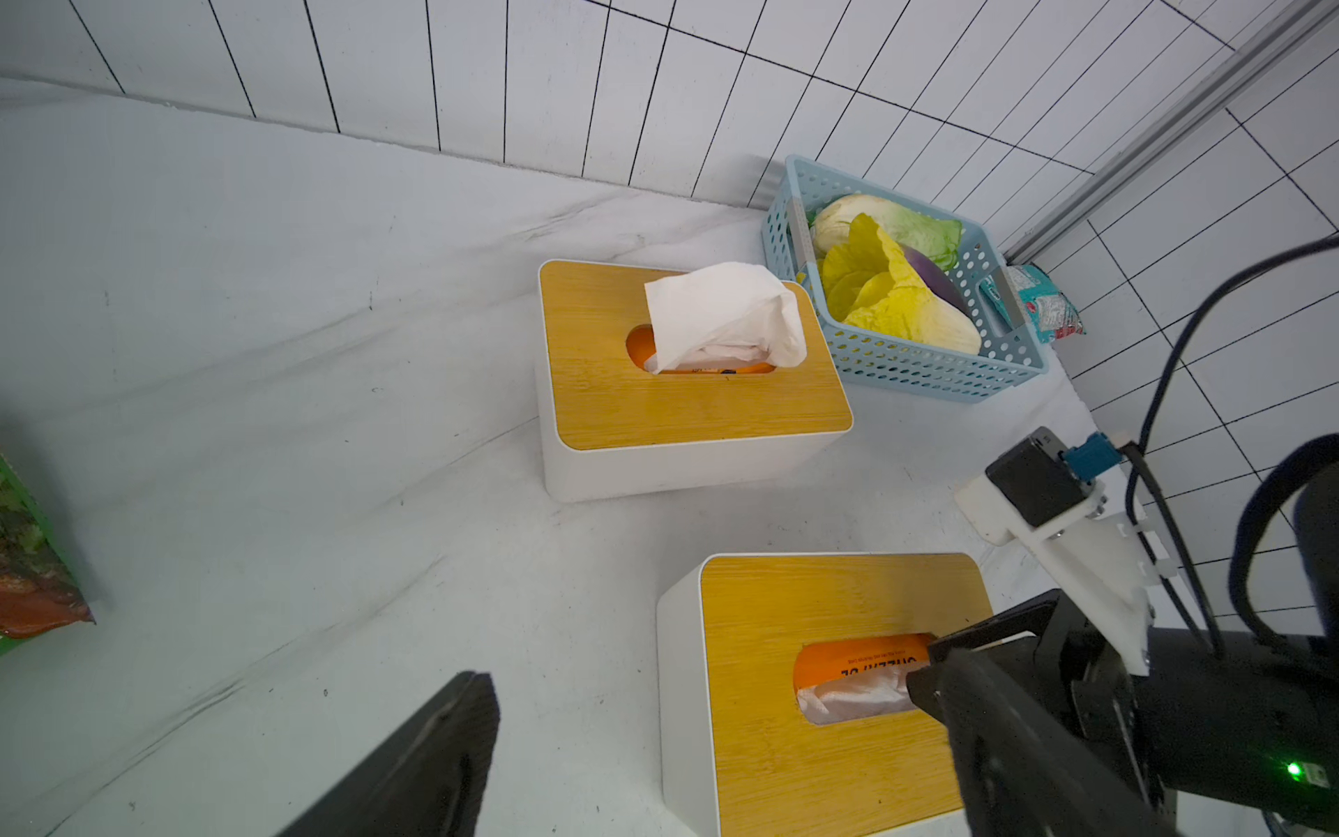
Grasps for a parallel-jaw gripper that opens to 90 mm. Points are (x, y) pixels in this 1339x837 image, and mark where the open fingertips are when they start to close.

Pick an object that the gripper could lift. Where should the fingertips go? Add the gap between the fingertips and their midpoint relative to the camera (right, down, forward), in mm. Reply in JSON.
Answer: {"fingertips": [[863, 273], [921, 269]], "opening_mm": 80, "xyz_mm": [183, -128, 431]}

